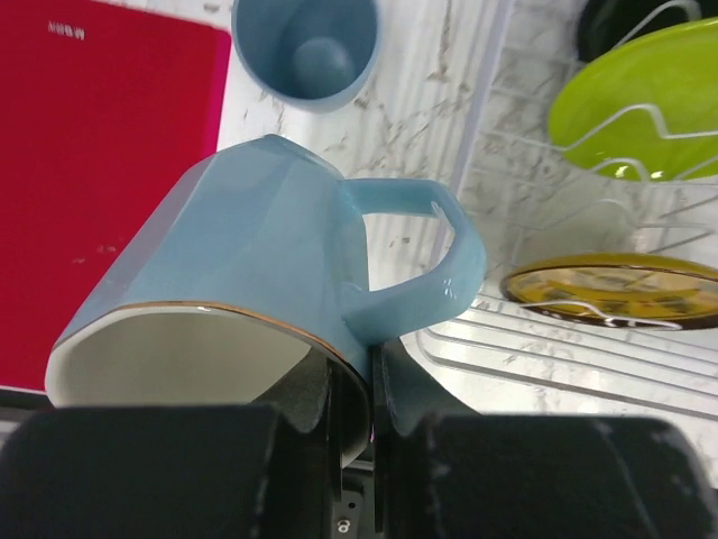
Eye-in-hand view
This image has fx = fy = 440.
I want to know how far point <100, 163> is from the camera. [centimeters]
34 cm.
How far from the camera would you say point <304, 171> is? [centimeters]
15 cm.
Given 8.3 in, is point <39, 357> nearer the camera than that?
No.
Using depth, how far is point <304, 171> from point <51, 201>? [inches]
12 in.
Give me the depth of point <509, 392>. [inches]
15 in.
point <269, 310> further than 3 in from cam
Yes.
